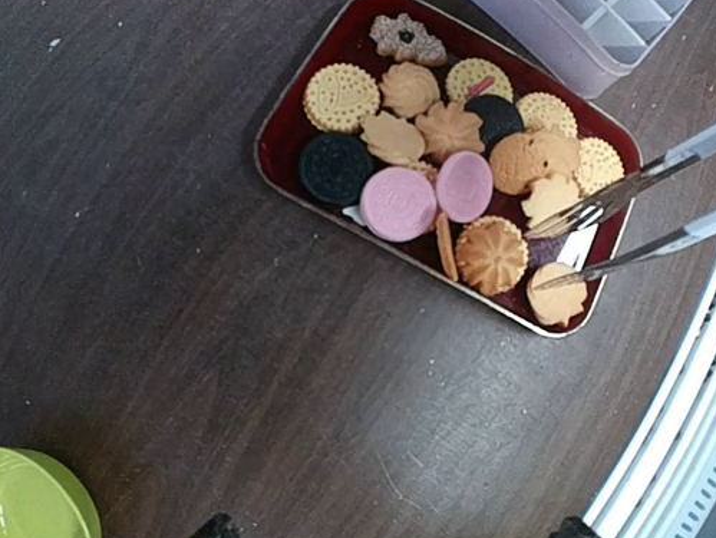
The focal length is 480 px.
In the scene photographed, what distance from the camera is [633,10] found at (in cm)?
29.6

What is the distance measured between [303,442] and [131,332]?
0.421ft

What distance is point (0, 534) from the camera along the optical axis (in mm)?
233

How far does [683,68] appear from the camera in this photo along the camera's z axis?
1.129 feet

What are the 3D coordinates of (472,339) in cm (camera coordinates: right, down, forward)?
(7.3, 4.5, 30.0)

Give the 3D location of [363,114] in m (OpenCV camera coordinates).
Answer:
(0.003, -0.097, 0.293)

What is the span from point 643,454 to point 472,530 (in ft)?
0.481

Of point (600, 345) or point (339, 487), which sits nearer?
point (339, 487)

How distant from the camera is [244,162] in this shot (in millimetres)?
297

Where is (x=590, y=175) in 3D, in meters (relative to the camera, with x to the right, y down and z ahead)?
(0.160, -0.067, 0.304)

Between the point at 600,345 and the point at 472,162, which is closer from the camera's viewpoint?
the point at 472,162

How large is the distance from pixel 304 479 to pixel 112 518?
0.137 m

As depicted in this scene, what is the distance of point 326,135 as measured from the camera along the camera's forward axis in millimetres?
287

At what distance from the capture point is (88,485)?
0.266 meters

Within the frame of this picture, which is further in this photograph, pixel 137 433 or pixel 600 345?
pixel 600 345

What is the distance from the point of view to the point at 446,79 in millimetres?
312

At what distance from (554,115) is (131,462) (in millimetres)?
367

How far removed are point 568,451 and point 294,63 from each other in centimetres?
32.8

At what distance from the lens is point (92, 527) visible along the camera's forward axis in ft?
0.749

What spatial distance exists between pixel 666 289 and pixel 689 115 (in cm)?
16.1

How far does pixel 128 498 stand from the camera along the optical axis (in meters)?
0.268
